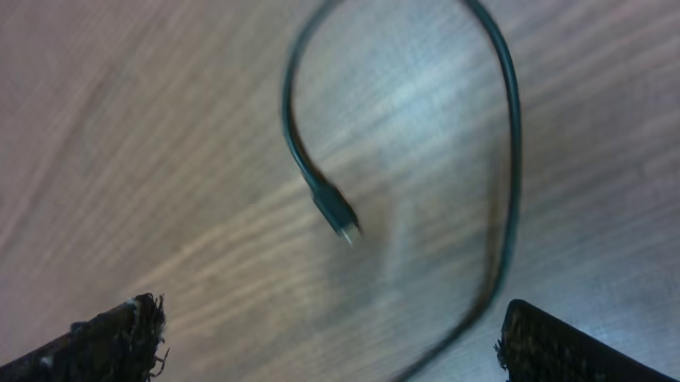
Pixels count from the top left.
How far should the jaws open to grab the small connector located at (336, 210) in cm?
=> 1.3 cm
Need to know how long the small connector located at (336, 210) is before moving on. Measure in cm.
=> 3.2 cm
